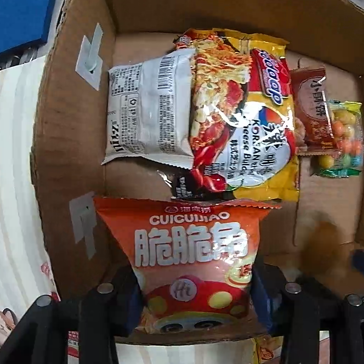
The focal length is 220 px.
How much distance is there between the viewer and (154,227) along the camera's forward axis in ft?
0.28

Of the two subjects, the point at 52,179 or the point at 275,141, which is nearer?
the point at 52,179

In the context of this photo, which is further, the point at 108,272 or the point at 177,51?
the point at 108,272

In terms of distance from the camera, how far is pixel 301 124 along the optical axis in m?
0.19

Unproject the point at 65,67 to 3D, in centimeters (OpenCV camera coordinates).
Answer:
(-7.4, -7.1, 10.7)

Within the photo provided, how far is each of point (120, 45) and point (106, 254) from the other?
0.694 feet

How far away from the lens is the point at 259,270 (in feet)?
0.28

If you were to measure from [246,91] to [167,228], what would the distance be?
13.7cm

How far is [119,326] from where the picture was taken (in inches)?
2.52

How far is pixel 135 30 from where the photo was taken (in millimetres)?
182

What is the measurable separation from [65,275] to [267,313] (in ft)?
0.38

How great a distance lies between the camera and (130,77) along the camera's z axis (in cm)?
16.2

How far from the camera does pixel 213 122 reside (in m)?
0.17

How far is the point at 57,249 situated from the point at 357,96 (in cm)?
36.6

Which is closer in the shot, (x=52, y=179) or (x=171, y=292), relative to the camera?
(x=171, y=292)

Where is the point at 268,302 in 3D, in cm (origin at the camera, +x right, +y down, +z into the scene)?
(3.2, 4.6, 6.8)

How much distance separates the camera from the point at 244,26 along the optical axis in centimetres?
16.7
